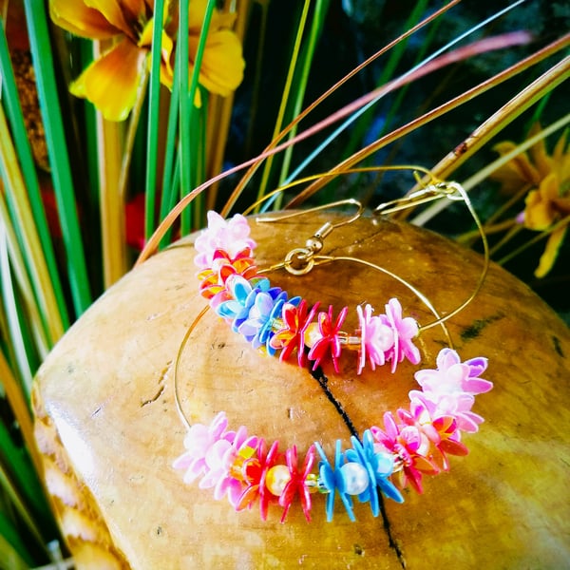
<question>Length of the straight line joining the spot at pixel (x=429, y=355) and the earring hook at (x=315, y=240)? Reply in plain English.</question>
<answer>The distance separating the spot at pixel (x=429, y=355) and the earring hook at (x=315, y=240) is roughly 29 mm.</answer>
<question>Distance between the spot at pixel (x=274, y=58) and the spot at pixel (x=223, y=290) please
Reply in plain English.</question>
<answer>A straight line from the spot at pixel (x=274, y=58) to the spot at pixel (x=223, y=290) would be 93 mm long.</answer>
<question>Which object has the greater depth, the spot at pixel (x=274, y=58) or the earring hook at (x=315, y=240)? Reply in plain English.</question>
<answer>Between the spot at pixel (x=274, y=58) and the earring hook at (x=315, y=240), the greater distance from the camera belongs to the spot at pixel (x=274, y=58).</answer>
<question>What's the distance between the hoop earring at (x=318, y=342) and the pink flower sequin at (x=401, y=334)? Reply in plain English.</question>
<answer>The estimated distance from the pink flower sequin at (x=401, y=334) to the hoop earring at (x=318, y=342) is 14 mm.</answer>
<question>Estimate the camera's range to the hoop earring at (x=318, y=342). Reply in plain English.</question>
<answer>The hoop earring at (x=318, y=342) is at a depth of 139 mm.</answer>
